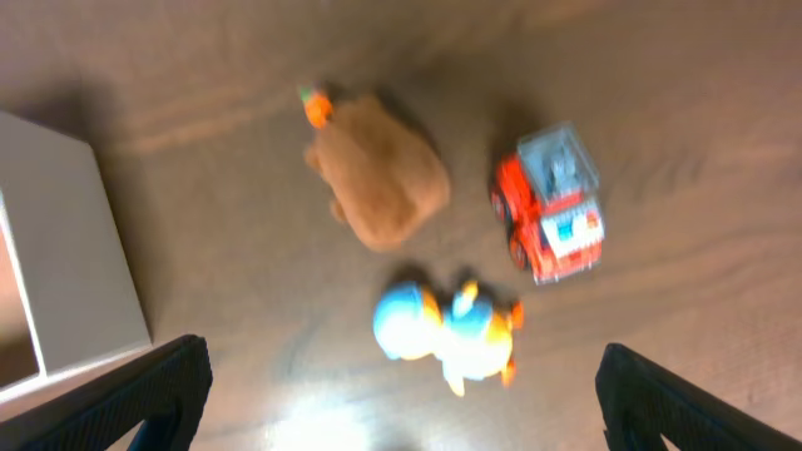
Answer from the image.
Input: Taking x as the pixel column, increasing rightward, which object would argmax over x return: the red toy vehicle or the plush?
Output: The red toy vehicle.
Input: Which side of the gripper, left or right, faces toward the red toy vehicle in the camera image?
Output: Right.
